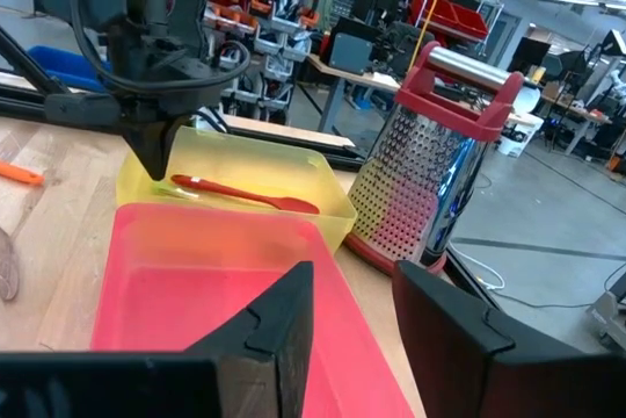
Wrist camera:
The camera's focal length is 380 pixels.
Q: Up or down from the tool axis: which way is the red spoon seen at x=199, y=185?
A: Down.
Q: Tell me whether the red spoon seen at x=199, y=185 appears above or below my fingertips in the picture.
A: Above.
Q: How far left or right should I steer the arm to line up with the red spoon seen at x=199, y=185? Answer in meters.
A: 0.16 m to the left.
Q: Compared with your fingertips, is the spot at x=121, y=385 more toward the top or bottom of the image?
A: Bottom.
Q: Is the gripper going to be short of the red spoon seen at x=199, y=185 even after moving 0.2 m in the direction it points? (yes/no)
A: Yes.
